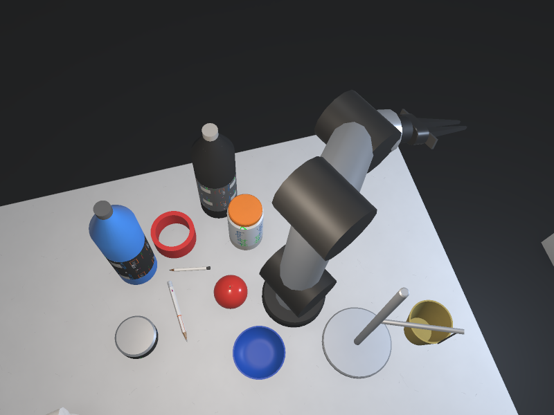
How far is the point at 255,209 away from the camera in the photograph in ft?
3.582

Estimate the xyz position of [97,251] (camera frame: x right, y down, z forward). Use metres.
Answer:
(-0.408, 0.100, 1.195)

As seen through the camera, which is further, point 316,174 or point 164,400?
point 164,400

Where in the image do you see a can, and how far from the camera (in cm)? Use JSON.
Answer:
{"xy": [136, 337], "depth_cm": 108.4}

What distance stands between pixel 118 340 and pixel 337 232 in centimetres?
59.9

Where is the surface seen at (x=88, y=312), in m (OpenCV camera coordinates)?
(-0.407, 0.229, 1.135)

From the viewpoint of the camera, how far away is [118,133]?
2139 millimetres

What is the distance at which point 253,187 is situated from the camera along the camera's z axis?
1.281 meters

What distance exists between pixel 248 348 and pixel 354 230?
1.584ft

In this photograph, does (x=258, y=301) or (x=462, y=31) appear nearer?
(x=258, y=301)

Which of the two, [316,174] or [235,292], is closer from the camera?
[316,174]

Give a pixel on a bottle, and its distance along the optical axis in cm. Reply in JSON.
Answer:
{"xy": [214, 171], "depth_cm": 103.4}

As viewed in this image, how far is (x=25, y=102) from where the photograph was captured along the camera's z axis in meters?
2.185

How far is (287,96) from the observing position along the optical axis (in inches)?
88.78

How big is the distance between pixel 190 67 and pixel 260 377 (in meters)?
1.594

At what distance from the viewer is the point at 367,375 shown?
1.092 metres

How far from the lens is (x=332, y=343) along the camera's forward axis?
43.97 inches

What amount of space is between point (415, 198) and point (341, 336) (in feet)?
1.300

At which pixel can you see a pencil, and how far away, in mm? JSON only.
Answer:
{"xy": [177, 309], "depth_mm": 1138}

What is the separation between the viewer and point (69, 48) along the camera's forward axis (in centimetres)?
231.3
